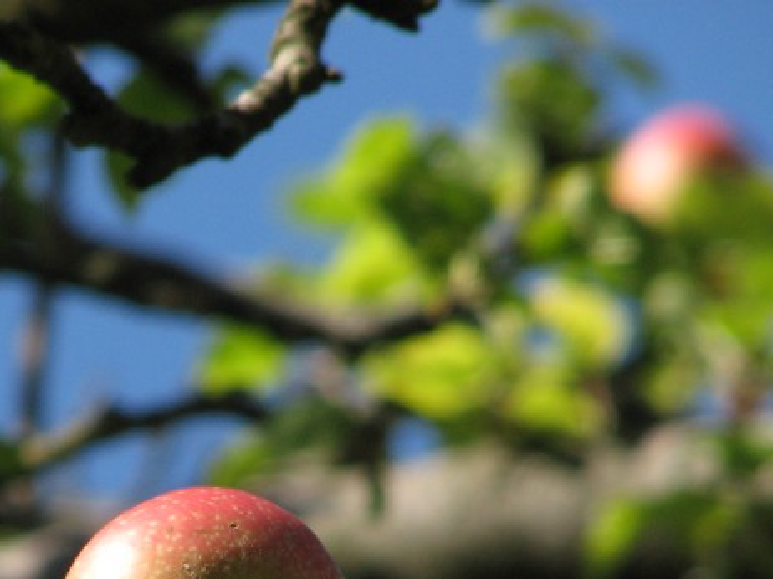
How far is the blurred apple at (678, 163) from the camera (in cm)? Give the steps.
Endpoints: (612, 201), (732, 123)
Real size ≈ 5.5 cm
Size in pixels = √((732 − 612)² + (201 − 123)²) = 143 px
Focal length ≈ 16300 px
Depth = focal length × real size / size in pixels = 16300 × 5.5 / 143 = 626.9 cm
